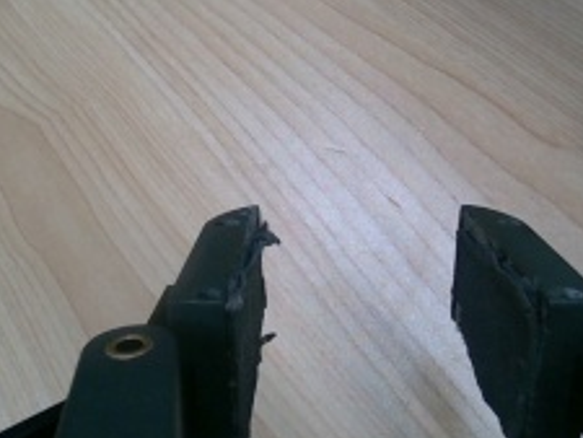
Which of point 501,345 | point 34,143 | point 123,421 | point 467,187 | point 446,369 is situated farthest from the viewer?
point 34,143

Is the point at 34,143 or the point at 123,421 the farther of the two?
the point at 34,143

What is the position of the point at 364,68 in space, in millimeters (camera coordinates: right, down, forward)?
(24, -50, 188)

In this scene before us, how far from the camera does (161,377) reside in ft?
0.214

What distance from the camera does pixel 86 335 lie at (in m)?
0.160

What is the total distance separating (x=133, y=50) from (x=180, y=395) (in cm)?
17.6

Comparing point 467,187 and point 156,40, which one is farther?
point 156,40

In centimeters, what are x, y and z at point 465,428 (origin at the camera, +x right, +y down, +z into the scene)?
(4.1, 5.0, 13.1)

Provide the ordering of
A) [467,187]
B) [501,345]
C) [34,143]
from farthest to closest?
[34,143] > [467,187] > [501,345]

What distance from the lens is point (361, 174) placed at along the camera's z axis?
169mm

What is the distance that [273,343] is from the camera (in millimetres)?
149

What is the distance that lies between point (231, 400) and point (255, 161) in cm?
11.1

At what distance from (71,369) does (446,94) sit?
0.138m

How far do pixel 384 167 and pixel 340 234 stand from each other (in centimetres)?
2.6

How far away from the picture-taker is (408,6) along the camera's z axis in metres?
0.198

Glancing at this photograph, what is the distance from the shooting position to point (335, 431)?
0.136m

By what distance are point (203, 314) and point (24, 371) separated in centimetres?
11.0

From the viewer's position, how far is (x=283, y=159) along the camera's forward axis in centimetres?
17.6

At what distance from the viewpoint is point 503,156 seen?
0.163m

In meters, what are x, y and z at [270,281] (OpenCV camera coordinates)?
(-0.006, 0.017, 0.158)

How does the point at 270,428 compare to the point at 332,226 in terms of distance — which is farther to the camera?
the point at 332,226

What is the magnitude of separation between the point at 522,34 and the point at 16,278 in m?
0.178

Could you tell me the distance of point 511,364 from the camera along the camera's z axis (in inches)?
3.09
